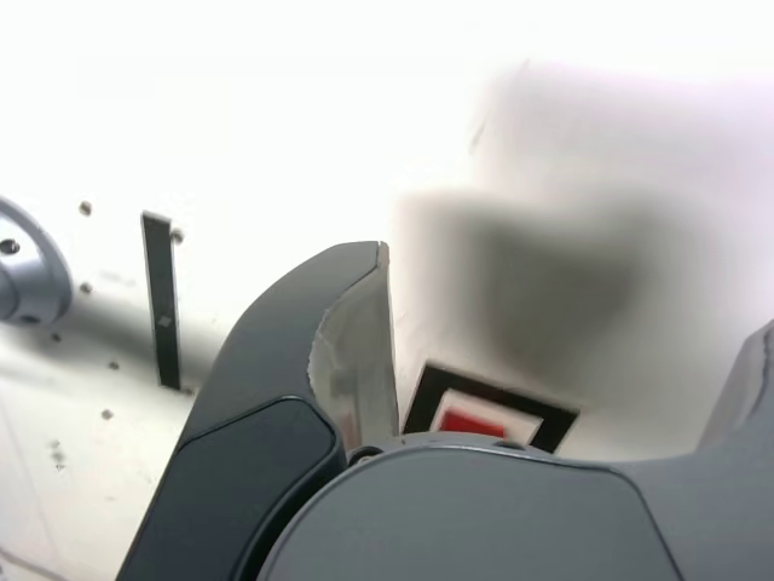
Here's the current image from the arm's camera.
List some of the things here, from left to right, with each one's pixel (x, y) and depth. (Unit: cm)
1. black strip: [159, 260]; 30.2 cm
2. black strip: [435, 381]; 29.6 cm
3. red block: [452, 420]; 30.8 cm

